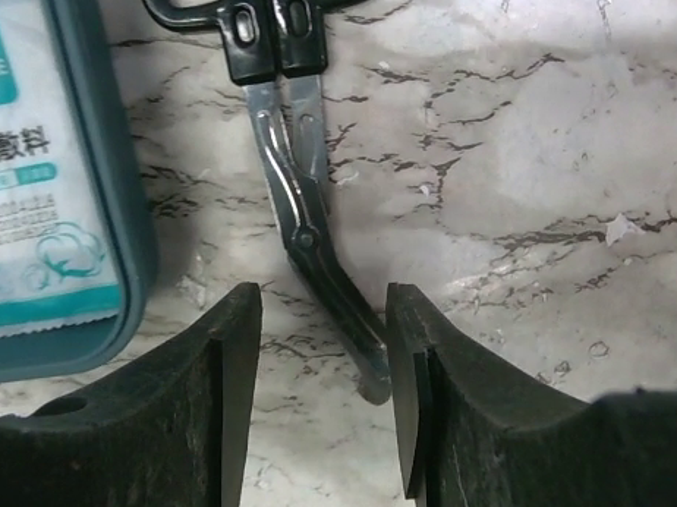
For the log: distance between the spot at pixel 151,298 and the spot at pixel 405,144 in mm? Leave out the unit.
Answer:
85
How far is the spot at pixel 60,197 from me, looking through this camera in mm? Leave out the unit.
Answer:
156
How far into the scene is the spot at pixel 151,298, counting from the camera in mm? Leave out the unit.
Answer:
170
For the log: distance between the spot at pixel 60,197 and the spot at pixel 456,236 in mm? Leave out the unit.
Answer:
109
